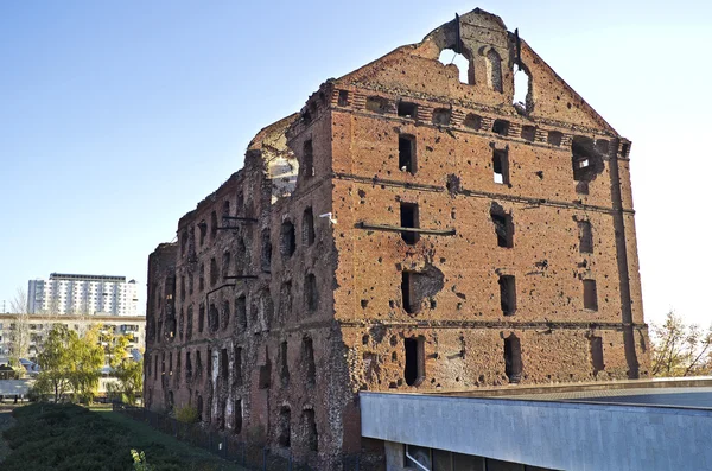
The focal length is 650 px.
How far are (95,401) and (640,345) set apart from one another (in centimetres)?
4988

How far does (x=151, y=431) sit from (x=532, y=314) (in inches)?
876

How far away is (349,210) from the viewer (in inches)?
849

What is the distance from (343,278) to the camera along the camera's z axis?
21.0m

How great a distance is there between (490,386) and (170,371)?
24400mm

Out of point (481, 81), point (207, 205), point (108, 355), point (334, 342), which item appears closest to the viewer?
point (334, 342)

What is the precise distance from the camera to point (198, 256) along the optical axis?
122ft

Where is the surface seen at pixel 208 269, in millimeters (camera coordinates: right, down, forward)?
(-7940, 1850, 35062)

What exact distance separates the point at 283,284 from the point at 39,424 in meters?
16.7

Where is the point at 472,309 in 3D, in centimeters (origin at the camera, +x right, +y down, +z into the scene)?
(411, 259, 2294)

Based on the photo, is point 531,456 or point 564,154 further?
point 564,154

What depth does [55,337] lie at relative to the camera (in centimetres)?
5400

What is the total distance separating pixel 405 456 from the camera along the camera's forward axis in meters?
18.4

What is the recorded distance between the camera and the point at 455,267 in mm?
22938

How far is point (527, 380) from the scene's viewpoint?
23.2 metres

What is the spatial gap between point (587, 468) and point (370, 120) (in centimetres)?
1396

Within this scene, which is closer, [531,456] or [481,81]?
[531,456]

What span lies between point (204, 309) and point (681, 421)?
28.1m

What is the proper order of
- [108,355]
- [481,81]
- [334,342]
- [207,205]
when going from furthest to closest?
[108,355]
[207,205]
[481,81]
[334,342]

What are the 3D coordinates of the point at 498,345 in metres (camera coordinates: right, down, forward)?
(5.06, 3.90, 23.06)

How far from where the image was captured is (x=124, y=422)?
131 ft

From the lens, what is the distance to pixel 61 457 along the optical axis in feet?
72.2

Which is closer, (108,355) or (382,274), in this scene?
(382,274)
